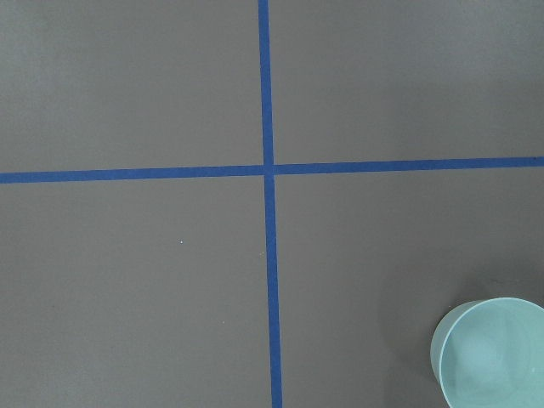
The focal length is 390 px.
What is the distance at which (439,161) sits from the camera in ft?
1.29

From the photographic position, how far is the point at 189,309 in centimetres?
37.9

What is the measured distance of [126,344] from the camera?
37.6cm

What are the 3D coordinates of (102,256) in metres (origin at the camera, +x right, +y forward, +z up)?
(-0.163, 0.379, -0.049)

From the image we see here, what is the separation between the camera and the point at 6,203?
380 millimetres

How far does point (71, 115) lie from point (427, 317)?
15.77 inches

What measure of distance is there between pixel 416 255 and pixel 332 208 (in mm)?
94

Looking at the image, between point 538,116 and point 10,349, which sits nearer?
point 10,349

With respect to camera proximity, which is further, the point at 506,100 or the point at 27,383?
the point at 506,100

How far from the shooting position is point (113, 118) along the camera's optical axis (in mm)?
387

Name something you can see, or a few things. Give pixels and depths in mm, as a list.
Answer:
- bowl (493, 352): 381 mm

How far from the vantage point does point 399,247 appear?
38.7 cm

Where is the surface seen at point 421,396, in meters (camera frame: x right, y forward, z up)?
(0.144, 0.380, -0.184)

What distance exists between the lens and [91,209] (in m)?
0.38

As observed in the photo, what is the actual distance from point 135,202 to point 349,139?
0.22 metres

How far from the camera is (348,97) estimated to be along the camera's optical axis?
1.294ft

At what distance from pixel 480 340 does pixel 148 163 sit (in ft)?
1.20
